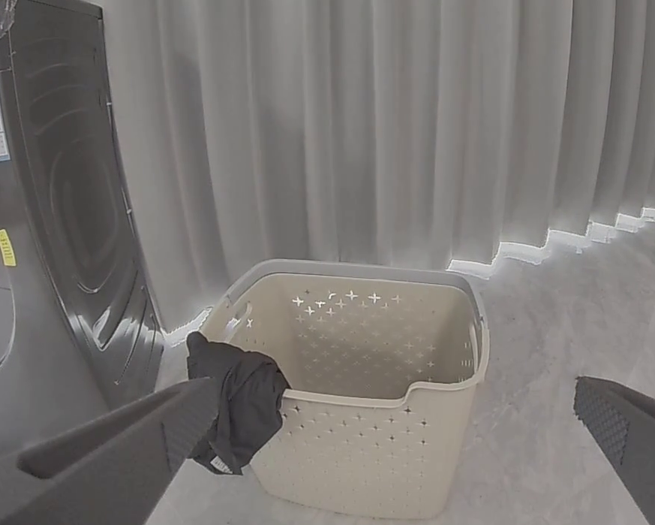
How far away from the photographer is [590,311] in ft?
3.207

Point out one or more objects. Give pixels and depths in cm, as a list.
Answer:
- grey washing machine (49, 104): 51.5 cm
- cream laundry basket (453, 315): 62.9 cm
- black garment (242, 393): 45.9 cm

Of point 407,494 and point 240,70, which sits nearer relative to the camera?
point 407,494

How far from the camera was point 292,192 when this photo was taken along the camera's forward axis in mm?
1008

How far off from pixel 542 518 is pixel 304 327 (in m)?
0.536

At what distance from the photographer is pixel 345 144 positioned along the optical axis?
3.208ft

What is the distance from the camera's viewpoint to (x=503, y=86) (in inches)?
37.46

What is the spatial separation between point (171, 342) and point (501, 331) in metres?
0.878

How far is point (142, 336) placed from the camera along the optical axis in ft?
2.901

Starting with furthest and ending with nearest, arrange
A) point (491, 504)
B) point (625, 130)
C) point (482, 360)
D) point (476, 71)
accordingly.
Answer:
point (625, 130) > point (476, 71) > point (491, 504) > point (482, 360)

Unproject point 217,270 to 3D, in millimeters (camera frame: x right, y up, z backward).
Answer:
(-296, -24, -1064)

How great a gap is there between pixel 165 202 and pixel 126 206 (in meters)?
0.108

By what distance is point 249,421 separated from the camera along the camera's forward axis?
1.532ft

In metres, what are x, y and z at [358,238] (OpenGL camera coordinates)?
(0.086, 0.067, -1.099)

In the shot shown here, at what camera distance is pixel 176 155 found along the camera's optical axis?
934mm

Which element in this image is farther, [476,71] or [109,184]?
[476,71]

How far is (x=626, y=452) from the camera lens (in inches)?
3.02

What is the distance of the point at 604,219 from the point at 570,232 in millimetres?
194
